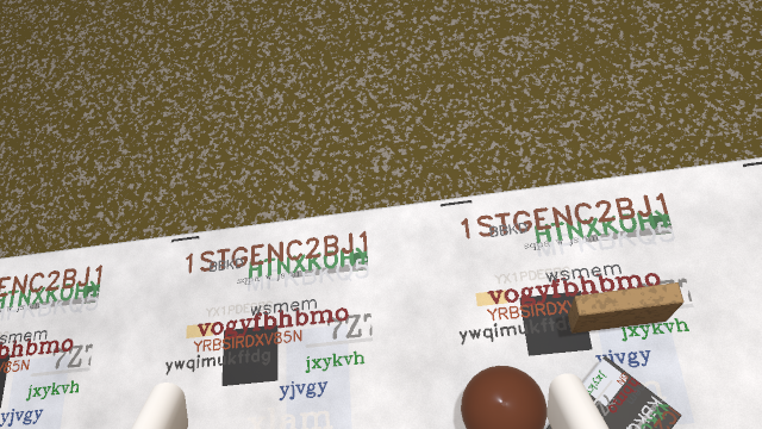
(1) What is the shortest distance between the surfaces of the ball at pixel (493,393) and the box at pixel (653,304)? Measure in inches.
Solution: Approximately 2 in
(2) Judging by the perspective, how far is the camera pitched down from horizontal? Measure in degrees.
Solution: Approximately 64 deg
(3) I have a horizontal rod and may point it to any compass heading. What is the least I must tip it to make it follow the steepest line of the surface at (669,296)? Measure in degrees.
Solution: Approximately 1 deg
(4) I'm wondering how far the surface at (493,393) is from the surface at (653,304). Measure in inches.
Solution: Approximately 5 in
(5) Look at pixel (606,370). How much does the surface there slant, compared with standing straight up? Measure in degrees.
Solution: Approximately 90 deg
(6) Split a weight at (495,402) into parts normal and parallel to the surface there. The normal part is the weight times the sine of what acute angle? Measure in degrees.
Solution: Approximately 80 deg
